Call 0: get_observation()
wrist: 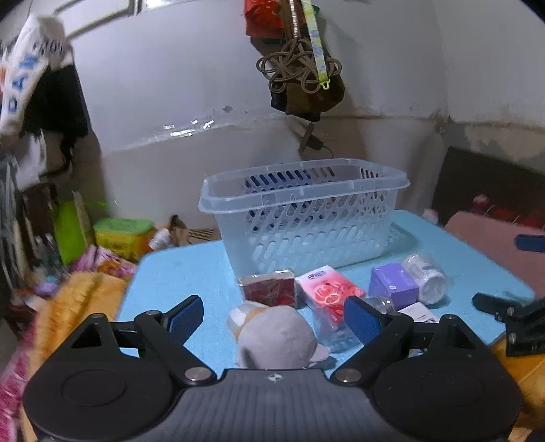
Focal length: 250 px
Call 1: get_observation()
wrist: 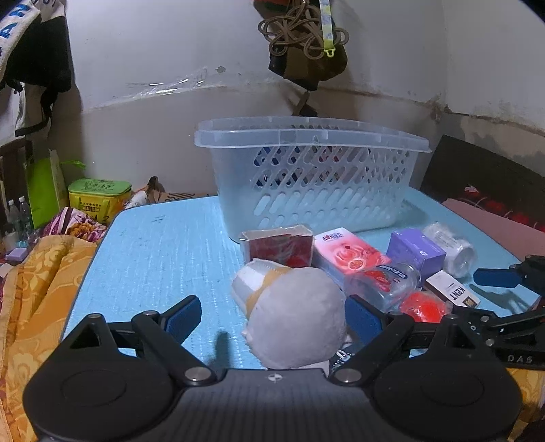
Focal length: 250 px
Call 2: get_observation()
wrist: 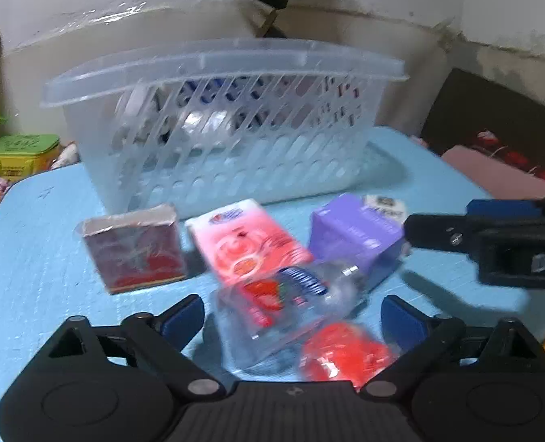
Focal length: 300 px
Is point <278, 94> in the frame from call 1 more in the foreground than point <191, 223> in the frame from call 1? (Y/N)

N

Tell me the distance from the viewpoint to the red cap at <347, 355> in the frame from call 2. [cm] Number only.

11.3

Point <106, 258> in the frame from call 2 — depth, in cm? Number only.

15.4

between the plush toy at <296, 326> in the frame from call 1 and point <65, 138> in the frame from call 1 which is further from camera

point <65, 138> in the frame from call 1

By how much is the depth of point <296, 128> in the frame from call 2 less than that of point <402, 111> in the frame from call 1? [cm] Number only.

79.5

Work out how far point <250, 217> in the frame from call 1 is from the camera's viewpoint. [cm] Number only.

25.6

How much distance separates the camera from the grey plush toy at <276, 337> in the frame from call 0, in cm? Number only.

18.2

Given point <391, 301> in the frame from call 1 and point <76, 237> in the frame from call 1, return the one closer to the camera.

point <391, 301> in the frame from call 1

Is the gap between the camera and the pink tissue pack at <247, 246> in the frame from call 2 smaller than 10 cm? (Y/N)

N

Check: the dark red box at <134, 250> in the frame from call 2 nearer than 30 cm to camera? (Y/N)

Y

